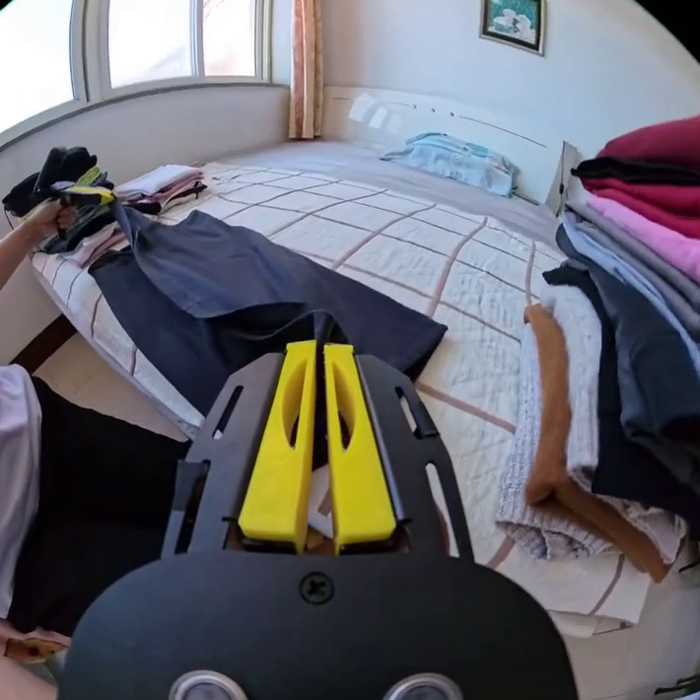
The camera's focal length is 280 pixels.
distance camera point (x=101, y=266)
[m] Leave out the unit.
0.396
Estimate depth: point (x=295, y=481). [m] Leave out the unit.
0.064
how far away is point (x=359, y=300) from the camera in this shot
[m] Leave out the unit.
0.372
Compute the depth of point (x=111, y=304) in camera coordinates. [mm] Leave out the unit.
346
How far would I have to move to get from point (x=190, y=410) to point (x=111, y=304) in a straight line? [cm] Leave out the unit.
25.0
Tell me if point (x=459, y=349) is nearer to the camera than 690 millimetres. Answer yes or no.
Yes.
